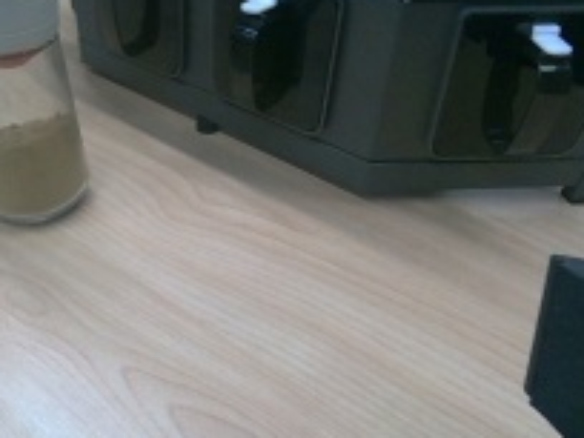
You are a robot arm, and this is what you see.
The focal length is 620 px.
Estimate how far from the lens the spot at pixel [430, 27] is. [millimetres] 304 mm.
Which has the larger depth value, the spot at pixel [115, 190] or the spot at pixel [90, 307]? The spot at pixel [115, 190].
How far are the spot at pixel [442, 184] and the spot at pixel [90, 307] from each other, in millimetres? 208 mm.
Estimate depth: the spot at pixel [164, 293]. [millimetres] 297 mm.
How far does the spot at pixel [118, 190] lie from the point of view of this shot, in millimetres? 361 mm.
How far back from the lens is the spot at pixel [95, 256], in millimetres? 312 mm.
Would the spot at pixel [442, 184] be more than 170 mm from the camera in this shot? Yes.
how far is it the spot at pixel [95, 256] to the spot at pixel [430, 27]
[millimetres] 196 mm.
